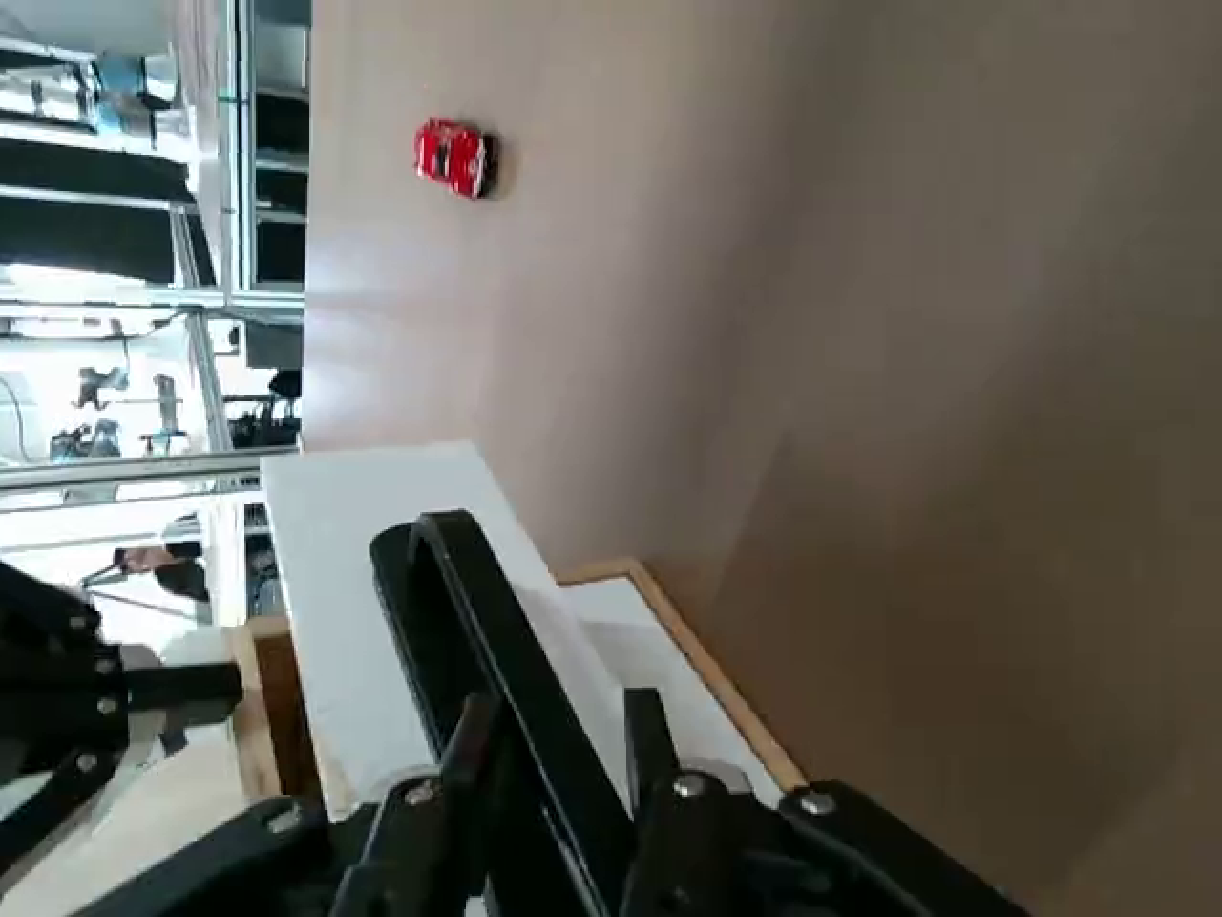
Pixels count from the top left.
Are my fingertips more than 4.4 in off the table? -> yes
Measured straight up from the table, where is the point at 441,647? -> 6.5 in
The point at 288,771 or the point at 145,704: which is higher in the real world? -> the point at 145,704
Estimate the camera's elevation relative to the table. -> 8.7 in
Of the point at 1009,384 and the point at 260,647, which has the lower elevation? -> the point at 1009,384
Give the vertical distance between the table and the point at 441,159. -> 1.0 in
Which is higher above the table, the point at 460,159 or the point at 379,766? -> the point at 379,766
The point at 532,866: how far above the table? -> 6.6 in
